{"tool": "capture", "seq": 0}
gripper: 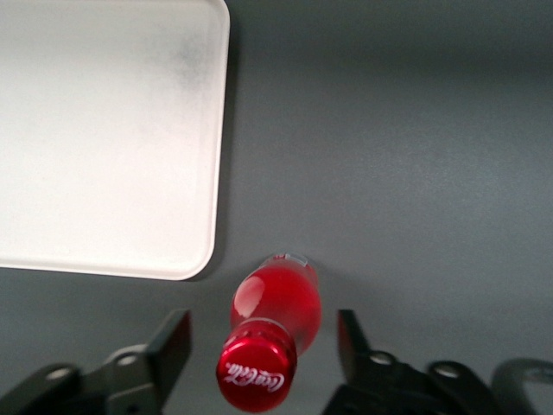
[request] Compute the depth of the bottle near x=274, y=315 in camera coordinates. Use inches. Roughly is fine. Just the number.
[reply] 5
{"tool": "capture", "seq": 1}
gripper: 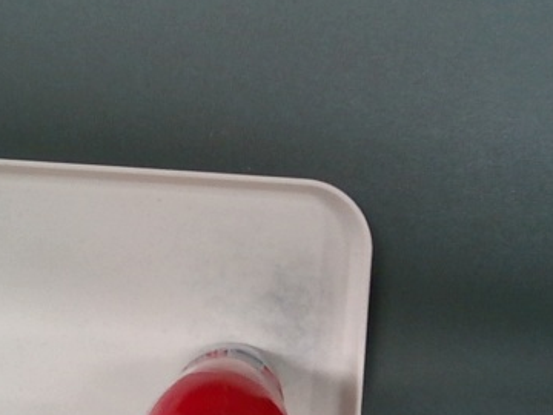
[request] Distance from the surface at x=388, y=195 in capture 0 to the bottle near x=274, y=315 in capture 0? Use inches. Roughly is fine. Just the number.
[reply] 8
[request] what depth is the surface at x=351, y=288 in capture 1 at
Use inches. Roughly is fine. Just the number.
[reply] 12
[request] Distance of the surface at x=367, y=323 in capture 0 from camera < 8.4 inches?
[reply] no
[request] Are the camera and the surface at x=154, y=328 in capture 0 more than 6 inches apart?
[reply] yes
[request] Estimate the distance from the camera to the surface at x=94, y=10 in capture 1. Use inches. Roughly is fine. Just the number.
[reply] 13
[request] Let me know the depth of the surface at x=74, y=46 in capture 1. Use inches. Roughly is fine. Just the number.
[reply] 13
